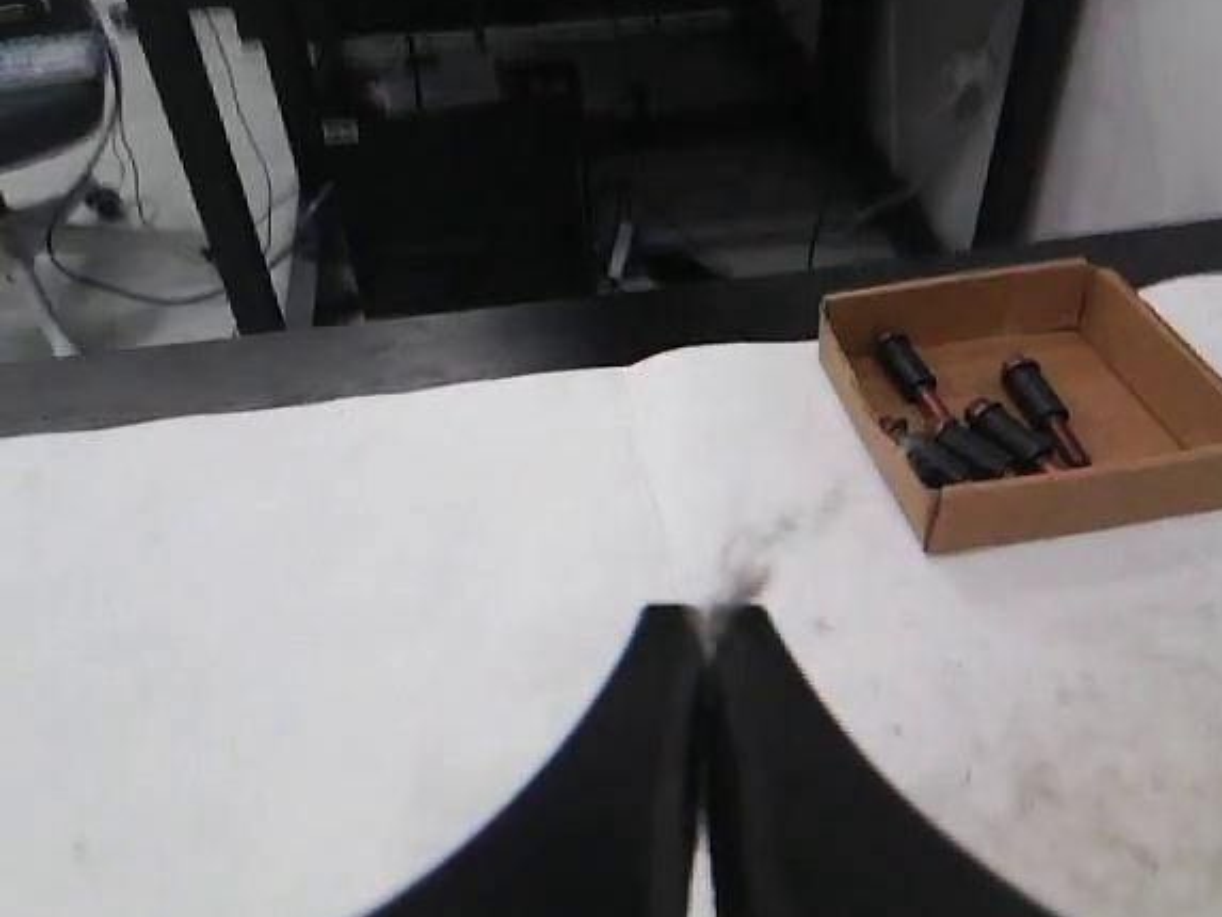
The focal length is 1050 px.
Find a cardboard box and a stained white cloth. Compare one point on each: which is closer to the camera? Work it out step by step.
Cardboard box: at (973, 323), depth ~ 57.3 cm
Stained white cloth: at (306, 632), depth ~ 41.5 cm
Comparison: 41.5 < 57.3
Closer: stained white cloth
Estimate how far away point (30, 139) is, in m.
1.51
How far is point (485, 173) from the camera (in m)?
1.74
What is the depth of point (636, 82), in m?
2.40
